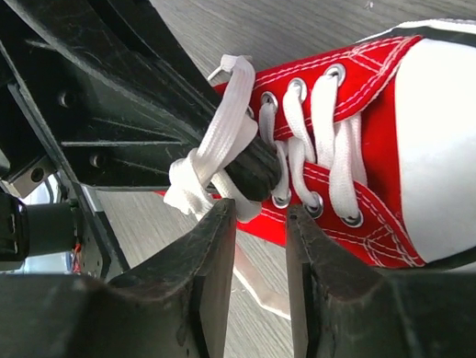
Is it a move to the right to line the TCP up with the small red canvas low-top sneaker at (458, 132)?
yep
